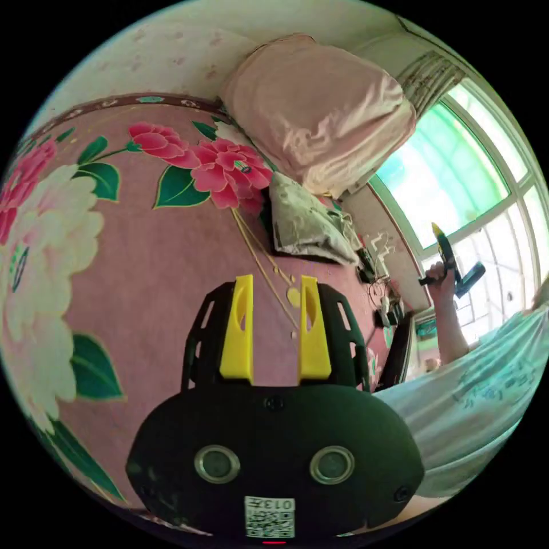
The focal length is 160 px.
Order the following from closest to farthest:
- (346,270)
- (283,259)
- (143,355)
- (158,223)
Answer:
(143,355) → (158,223) → (283,259) → (346,270)

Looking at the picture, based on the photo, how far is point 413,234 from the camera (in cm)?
85.2

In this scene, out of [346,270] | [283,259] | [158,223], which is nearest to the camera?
[158,223]

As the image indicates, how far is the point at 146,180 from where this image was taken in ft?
0.94

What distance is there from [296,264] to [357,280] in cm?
37.4

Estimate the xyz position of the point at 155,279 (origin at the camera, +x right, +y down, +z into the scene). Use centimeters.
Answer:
(-22.3, 0.1, 24.8)

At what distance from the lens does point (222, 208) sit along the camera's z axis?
1.319 ft

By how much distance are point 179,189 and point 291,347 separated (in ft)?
1.62

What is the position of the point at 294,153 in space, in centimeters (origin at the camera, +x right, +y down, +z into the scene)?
(8.0, -56.4, 59.5)

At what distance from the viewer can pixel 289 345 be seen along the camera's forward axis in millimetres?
358

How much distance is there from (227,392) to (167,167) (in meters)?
0.56

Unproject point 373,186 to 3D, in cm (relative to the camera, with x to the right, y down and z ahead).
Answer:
(66.3, -62.8, 87.4)

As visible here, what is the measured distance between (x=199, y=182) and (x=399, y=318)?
1.19 metres

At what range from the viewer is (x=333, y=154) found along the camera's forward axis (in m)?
0.59

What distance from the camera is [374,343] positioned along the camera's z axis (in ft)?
1.95

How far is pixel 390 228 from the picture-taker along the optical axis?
2.779ft

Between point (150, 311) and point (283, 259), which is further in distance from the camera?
point (283, 259)

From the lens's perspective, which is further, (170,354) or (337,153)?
(337,153)

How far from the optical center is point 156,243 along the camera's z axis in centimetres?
26.9

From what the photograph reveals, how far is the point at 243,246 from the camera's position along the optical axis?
0.40 meters

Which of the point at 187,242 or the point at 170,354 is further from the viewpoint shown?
the point at 187,242

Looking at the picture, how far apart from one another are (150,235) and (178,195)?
0.14 meters
